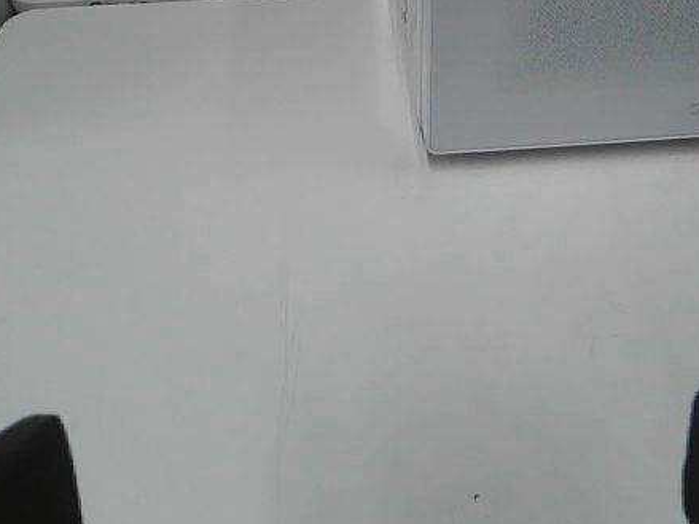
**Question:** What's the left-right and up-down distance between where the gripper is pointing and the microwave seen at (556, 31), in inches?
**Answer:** Right: 4.1 in, then up: 1.5 in

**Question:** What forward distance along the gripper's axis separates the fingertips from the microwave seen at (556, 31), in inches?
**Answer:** Approx. 14.8 in

